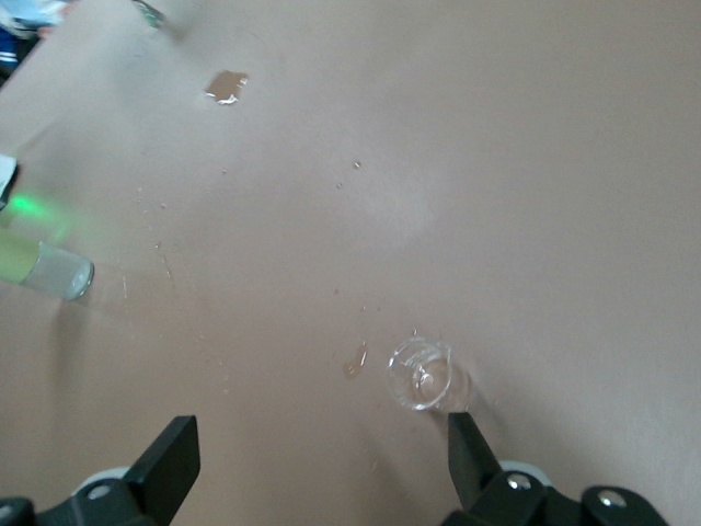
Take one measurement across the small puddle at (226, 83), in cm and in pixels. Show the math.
Real size ~ 6.1 cm
Endpoints: (217, 102), (233, 71)
Size in pixels = sqrt((233 - 217)**2 + (102 - 71)**2) = 35 px
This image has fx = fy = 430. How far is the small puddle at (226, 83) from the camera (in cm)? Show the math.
Depth = focal length * real size / size in pixels = 430 * 6.1 / 35 = 74.9 cm
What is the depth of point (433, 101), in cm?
47.3
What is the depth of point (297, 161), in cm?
54.9
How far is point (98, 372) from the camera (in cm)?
58.8
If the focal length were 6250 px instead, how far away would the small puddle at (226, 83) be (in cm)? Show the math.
Depth = focal length * real size / size in pixels = 6250 * 6.1 / 35 = 1089.3 cm
